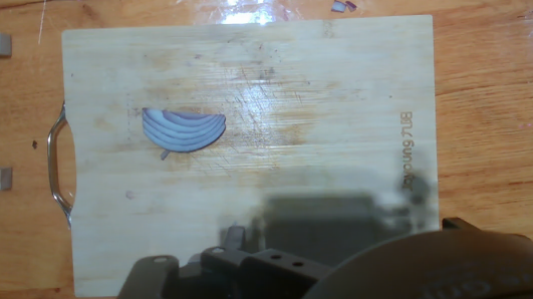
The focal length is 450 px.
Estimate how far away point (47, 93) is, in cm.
42.6
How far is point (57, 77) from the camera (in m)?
0.43
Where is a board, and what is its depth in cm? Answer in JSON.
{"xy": [314, 174], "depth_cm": 41.0}
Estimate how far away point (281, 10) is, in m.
0.42
